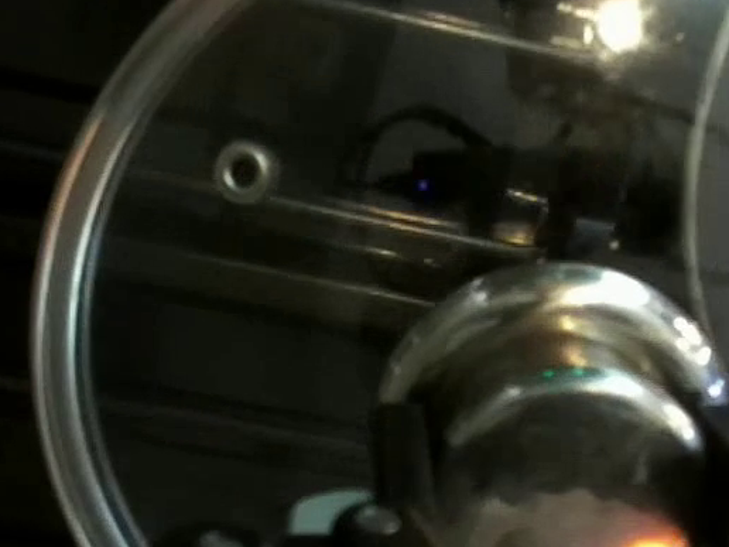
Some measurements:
**How much more distant from the viewpoint is pixel x=154, y=376 than pixel x=654, y=477 (metres)?**
roughly 0.057 meters

**How much more distant from the viewpoint is pixel x=509, y=153 than pixel x=691, y=445 (metres)?**
roughly 0.047 meters

**Give me the direct distance from pixel x=691, y=445 to pixel x=654, y=477. In metres, please.**
roughly 0.007 meters

